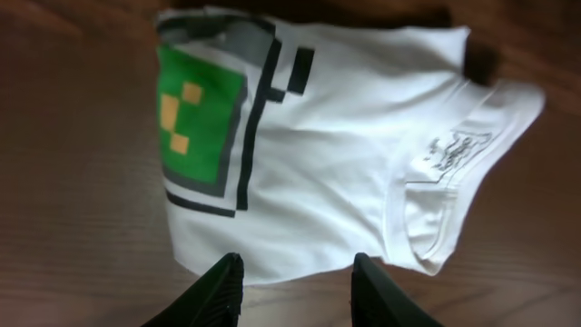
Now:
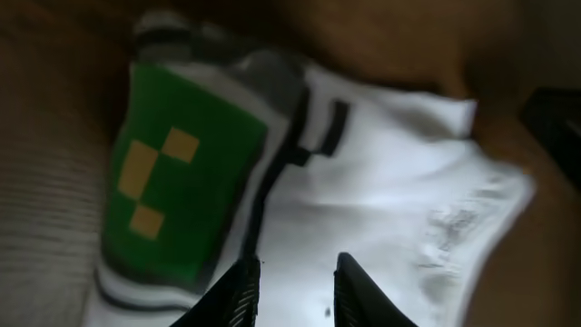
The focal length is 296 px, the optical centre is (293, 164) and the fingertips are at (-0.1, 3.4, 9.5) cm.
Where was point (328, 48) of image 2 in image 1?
[338, 1]
